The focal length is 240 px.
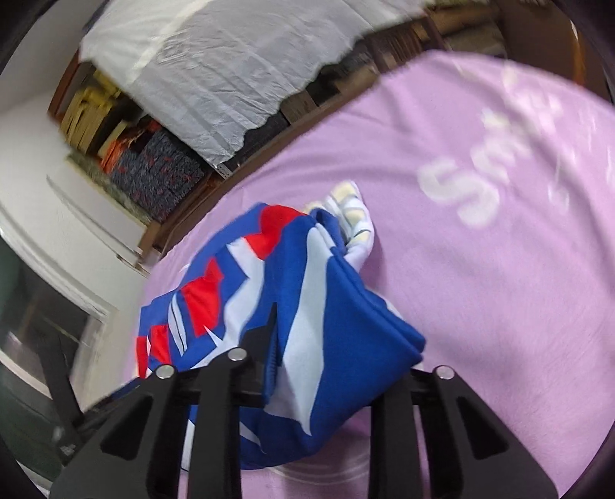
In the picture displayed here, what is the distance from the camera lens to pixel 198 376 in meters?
0.069

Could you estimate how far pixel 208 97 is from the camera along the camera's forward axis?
779 millimetres

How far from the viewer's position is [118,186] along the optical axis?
3.675ft

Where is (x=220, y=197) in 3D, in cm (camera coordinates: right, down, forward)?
(-18.0, -11.6, 47.3)

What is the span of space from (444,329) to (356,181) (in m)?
0.151

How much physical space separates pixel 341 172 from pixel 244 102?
0.864 metres

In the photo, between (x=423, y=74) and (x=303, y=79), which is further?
(x=303, y=79)

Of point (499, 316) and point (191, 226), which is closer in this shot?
point (499, 316)

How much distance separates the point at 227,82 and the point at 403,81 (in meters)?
0.795

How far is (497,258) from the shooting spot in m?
0.092

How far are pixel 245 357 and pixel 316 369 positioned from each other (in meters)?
0.025

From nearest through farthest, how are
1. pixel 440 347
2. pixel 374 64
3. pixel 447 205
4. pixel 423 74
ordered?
pixel 440 347
pixel 447 205
pixel 423 74
pixel 374 64

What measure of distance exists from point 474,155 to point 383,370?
0.168m

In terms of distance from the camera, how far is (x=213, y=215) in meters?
0.416

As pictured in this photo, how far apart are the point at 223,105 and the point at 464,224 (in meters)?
1.024

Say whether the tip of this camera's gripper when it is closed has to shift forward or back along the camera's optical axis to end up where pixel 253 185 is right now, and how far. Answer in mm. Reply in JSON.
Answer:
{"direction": "forward", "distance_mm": 237}

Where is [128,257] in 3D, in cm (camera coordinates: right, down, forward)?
(-100.8, 3.0, 108.6)

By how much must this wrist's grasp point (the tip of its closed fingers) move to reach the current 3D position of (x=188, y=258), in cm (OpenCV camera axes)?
(-20.1, -2.6, 24.3)

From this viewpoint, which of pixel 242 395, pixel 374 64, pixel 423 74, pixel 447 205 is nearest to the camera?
pixel 242 395

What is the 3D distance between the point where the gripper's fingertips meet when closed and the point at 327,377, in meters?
0.057

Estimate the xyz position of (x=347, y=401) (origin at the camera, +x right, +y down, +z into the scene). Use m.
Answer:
(0.014, 0.048, 0.064)

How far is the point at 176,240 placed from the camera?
52.2 centimetres

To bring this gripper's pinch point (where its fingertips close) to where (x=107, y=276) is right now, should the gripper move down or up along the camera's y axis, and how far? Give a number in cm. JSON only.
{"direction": "down", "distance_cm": 9.4}

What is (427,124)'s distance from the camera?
0.615 feet

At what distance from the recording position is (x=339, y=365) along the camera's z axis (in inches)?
2.80

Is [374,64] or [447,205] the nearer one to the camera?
[447,205]

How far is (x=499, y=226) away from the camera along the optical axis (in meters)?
0.099
